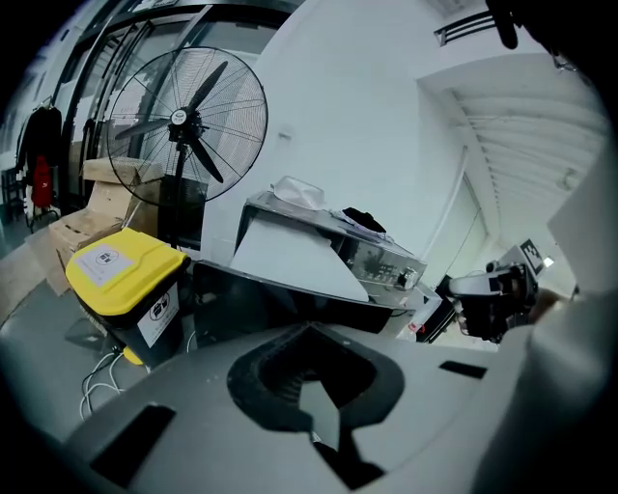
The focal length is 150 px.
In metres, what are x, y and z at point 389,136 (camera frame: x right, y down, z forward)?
(0.659, -0.908, 0.916)

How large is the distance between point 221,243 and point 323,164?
892 mm

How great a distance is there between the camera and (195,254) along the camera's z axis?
4.056ft

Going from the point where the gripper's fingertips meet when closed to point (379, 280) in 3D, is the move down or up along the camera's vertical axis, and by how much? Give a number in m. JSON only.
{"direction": "down", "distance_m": 0.034}

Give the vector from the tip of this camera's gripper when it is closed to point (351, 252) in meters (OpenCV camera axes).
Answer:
(0.086, -0.044, 0.204)

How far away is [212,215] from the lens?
0.87 meters

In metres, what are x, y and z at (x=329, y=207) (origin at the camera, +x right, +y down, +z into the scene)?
(0.163, -0.307, 1.073)

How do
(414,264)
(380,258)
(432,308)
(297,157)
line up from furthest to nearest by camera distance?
1. (432,308)
2. (297,157)
3. (414,264)
4. (380,258)

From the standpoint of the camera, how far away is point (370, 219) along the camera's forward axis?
653mm

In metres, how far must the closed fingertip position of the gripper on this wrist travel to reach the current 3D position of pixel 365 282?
0.28

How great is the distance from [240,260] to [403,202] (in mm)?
1517

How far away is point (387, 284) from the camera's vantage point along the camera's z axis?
0.39 metres

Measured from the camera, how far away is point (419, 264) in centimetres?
41.7

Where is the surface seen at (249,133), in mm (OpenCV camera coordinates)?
(-282, -554, 567)

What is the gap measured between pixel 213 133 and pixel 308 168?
605 mm

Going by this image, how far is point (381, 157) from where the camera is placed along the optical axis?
38.84 inches

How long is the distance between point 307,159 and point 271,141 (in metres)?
0.26

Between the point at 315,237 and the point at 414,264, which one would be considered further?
the point at 414,264

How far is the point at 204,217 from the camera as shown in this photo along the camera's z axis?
2.818ft

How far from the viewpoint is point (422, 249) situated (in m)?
1.58

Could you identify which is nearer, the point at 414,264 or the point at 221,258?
the point at 414,264

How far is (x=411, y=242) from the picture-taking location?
57.74 inches

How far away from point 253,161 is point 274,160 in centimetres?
26.6

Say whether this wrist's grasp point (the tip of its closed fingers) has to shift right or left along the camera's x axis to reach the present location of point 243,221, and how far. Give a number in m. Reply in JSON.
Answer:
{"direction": "left", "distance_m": 0.130}

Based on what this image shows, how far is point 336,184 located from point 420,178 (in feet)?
3.09

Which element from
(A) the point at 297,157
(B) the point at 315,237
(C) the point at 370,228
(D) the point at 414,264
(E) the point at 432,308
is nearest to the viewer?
(B) the point at 315,237

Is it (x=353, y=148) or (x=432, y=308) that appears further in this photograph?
(x=432, y=308)
